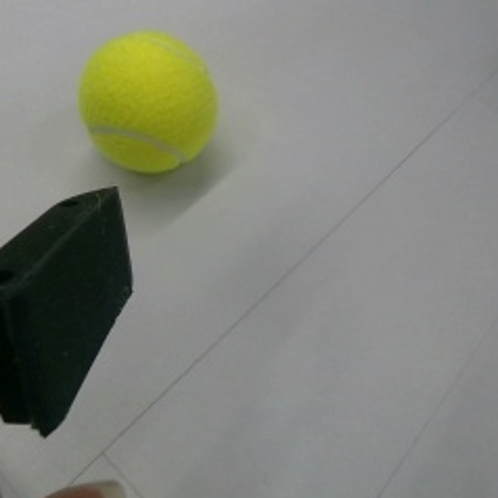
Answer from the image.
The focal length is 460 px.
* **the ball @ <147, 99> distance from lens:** 7.8 inches
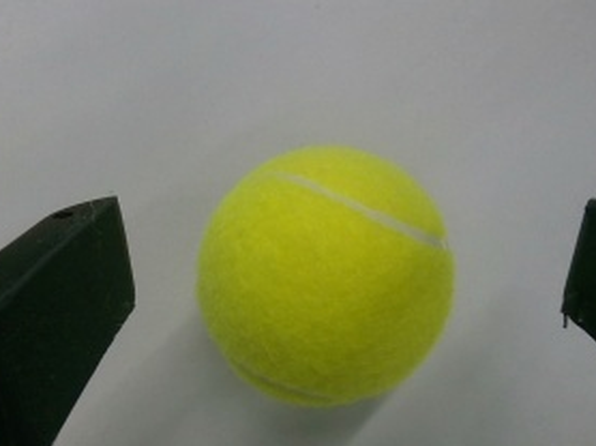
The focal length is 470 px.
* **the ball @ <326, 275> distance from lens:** 3.6 inches
